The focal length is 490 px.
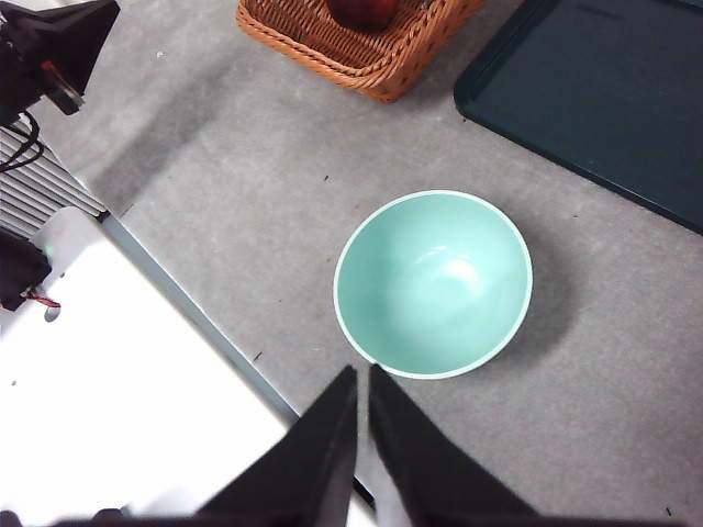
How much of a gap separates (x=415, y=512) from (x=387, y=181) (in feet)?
1.137

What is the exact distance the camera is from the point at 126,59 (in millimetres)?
589

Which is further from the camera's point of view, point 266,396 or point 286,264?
point 286,264

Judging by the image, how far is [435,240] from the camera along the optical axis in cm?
35.2

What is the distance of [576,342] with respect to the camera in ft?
1.007

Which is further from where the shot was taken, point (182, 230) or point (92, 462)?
point (182, 230)

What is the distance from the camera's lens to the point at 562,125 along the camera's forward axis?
1.187ft

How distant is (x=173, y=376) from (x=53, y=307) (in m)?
0.167

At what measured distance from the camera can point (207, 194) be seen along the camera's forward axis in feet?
1.512

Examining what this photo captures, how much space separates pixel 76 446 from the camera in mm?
403

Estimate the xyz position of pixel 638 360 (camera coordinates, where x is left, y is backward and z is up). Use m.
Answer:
(-0.163, -0.291, -0.058)

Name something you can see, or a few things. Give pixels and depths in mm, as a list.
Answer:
- teal bowl (432, 282): 353 mm

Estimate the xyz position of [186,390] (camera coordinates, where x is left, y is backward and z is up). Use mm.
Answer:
(136, -389, -101)

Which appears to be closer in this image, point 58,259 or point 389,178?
point 389,178

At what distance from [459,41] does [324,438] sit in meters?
0.417

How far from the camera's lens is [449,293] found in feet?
1.134

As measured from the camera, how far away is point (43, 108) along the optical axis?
2.002 feet

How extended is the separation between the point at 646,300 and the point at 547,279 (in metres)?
0.057
